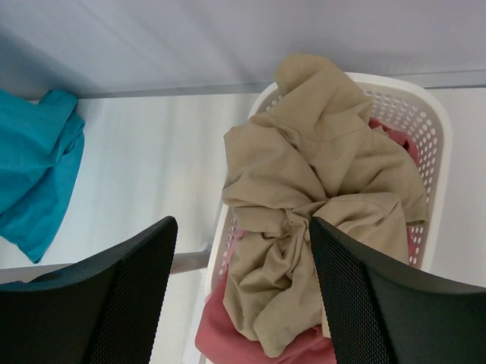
> In this gripper-camera view, which is farther from the fingertips: the red cloth at column 223, row 345 or the white basket at column 404, row 106?
the white basket
> Moving the white basket at column 404, row 106 toward the beige garment at column 304, row 153: is that a move to the left or to the right in this view?
left
> Compared to the red cloth at column 223, row 345, is the beige garment at column 304, row 153 down or up on screen?
up
